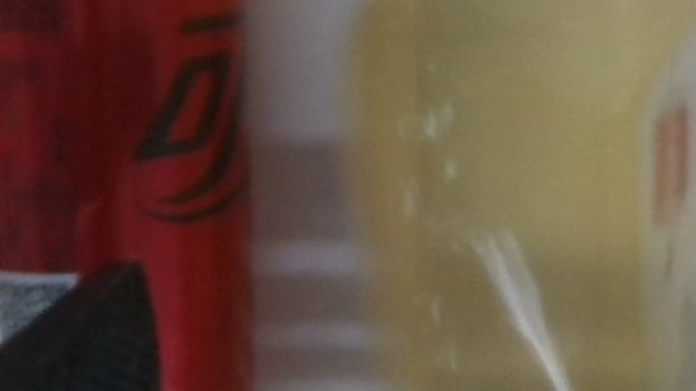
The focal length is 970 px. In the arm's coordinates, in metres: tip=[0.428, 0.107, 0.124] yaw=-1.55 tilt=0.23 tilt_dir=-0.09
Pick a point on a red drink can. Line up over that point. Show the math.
Red drink can: at (88, 99)
Going straight down, the gripper lands at: (439, 162)
Error right in the image ≈ -0.066 m
Error up in the image ≈ 0.020 m
Image right, in the arm's axes = (cos(yaw), sin(yaw)) = (cos(-1.55), sin(-1.55)) = (0.021, -1.000)
Image up, in the arm's axes = (-sin(yaw), cos(yaw)) = (1.000, 0.021)
Move = error right × image right + error up × image up = -0.066 × (0.021, -1.000) + 0.020 × (1.000, 0.021) = (0.019, 0.066) m
New position = tip + move = (0.428, 0.107) + (0.019, 0.066) = (0.447, 0.173) m
Length of the move = √(0.019² + 0.066²) = 0.069 m
Lined up to begin with (within 0.02 m)? 0.069 ≥ 0.02, so no
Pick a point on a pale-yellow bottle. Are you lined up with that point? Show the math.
Pale-yellow bottle: at (547, 139)
Going straight down, the gripper lands at: (439, 162)
Error right in the image ≈ 0.023 m
Error up in the image ≈ 0.006 m
Image right, in the arm's axes = (cos(yaw), sin(yaw)) = (cos(-1.55), sin(-1.55)) = (0.021, -1.000)
Image up, in the arm's axes = (-sin(yaw), cos(yaw)) = (1.000, 0.021)
Move = error right × image right + error up × image up = 0.023 × (0.021, -1.000) + 0.006 × (1.000, 0.021) = (0.006, -0.023) m
New position = tip + move = (0.428, 0.107) + (0.006, -0.023) = (0.434, 0.084) m
Length of the move = √(0.006² + (-0.023)²) = 0.024 m
Lined up (within 0.02 m)? 0.024 ≥ 0.02, so no
